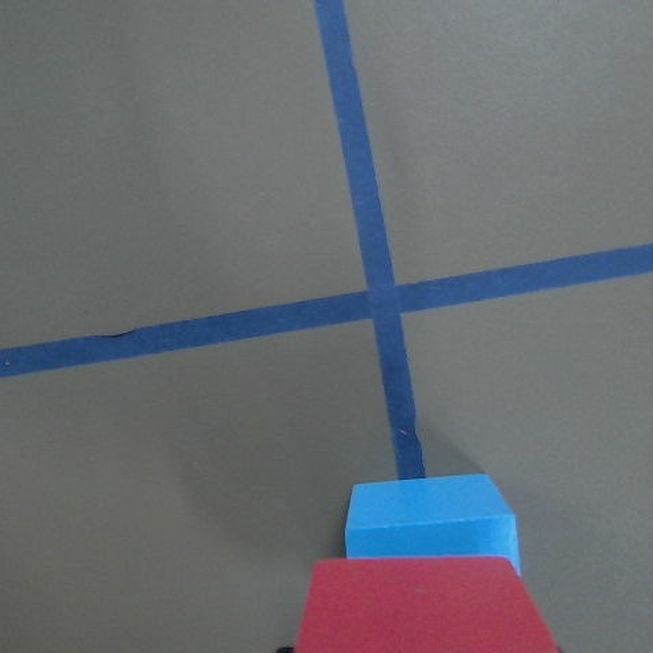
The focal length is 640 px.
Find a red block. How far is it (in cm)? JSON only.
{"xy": [444, 608], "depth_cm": 13.9}
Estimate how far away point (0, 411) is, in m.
0.232
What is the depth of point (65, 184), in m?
0.229
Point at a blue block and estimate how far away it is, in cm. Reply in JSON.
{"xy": [441, 516], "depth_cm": 18.6}
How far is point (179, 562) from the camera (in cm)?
23.3
